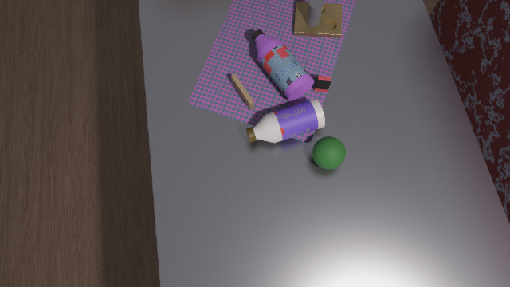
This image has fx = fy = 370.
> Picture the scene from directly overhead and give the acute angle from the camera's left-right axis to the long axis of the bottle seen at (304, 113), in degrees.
18
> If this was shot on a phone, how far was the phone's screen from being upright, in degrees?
71
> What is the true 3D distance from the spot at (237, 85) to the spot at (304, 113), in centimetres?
16
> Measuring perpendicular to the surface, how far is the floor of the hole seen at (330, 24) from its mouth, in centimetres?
1
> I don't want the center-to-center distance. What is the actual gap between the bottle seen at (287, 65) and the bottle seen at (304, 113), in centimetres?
2
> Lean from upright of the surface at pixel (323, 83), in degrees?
2
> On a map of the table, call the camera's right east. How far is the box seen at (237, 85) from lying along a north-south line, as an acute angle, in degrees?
27
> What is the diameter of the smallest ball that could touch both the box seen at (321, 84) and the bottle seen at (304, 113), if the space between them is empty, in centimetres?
4
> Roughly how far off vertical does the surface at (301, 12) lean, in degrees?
90
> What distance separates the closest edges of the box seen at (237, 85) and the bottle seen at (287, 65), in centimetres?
6
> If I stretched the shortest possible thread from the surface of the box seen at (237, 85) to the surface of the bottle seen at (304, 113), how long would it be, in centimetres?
4
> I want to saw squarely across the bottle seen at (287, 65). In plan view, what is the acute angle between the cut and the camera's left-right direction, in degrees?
30
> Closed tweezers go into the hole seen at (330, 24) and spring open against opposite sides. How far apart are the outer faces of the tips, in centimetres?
3
